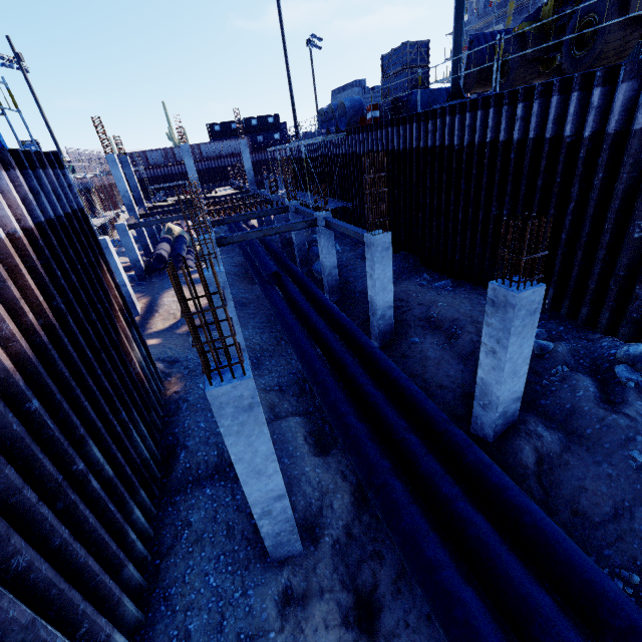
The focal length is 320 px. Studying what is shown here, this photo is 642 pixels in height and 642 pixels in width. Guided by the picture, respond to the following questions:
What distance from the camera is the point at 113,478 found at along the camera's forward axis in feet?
19.3

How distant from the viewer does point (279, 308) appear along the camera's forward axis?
12.6 meters

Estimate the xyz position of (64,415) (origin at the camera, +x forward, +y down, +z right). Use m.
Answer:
(5.05, 1.49, -4.04)

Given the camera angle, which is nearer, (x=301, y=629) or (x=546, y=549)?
(x=546, y=549)

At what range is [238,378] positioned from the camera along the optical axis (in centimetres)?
420

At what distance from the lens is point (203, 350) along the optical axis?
13.8 feet

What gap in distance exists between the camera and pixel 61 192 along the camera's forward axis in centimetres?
714

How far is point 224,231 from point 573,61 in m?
32.6

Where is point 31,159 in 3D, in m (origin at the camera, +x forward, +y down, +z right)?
(6.30, -3.16, -5.68)

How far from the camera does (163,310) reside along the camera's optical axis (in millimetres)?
18125

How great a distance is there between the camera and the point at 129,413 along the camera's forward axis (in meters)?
7.54

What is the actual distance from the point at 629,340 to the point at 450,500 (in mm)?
6574

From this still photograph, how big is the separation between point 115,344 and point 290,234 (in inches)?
797

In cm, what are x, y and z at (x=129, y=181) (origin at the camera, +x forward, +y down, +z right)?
(2739, -1194, -1631)

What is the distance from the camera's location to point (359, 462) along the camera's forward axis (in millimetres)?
6234

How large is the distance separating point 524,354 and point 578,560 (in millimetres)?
3099

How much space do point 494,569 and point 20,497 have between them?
6091mm

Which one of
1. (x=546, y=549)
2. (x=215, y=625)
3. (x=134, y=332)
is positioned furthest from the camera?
(x=134, y=332)

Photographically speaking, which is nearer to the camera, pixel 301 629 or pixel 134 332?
pixel 301 629

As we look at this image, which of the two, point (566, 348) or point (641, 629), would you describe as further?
point (566, 348)

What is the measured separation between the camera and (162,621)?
217 inches

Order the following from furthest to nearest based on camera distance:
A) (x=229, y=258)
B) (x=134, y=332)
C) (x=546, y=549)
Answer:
(x=229, y=258)
(x=134, y=332)
(x=546, y=549)

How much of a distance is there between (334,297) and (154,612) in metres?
12.4
